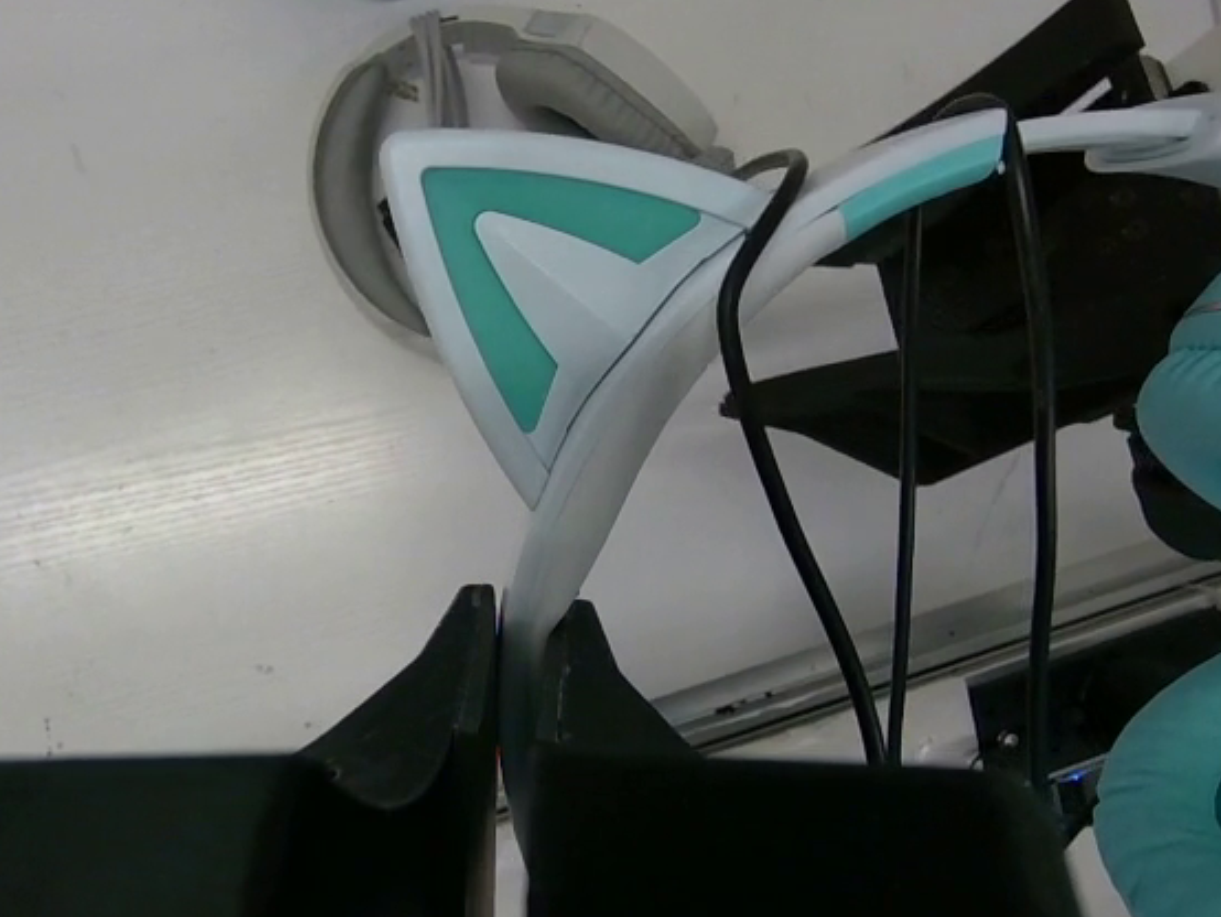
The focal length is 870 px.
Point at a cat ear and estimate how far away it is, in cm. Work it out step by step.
Location: (545, 245)
Endpoints: (384, 148), (634, 340)
Size in pixels = sqrt((634 - 384)^2 + (340 - 148)^2) = 315 px
True size: about 4.1 cm
Distance from the camera = focal length * true size / size in pixels = 870 * 4.1 / 315 = 11.3 cm
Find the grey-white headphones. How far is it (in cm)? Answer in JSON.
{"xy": [569, 65], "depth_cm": 41.5}
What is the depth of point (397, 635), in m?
0.501
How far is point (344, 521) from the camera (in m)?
0.493
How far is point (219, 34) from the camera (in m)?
0.472
